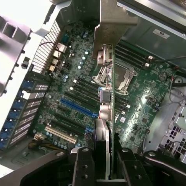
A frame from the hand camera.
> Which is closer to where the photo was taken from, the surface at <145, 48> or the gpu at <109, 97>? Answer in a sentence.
Out of the surface at <145, 48> and the gpu at <109, 97>, closest to the camera is the gpu at <109, 97>.
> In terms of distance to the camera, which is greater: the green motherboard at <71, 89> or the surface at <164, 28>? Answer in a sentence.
Between the green motherboard at <71, 89> and the surface at <164, 28>, the object deeper in the scene is the green motherboard at <71, 89>.
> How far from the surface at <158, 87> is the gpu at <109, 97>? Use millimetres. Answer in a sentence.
The surface at <158, 87> lies at a distance from the gpu at <109, 97> of about 307 millimetres.
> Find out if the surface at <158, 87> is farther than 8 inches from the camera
yes
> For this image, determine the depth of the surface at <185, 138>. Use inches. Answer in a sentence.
From the lens, the surface at <185, 138> is about 13.7 inches away.
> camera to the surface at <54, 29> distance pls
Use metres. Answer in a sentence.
The estimated depth of the surface at <54, 29> from the camera is 0.309 metres.
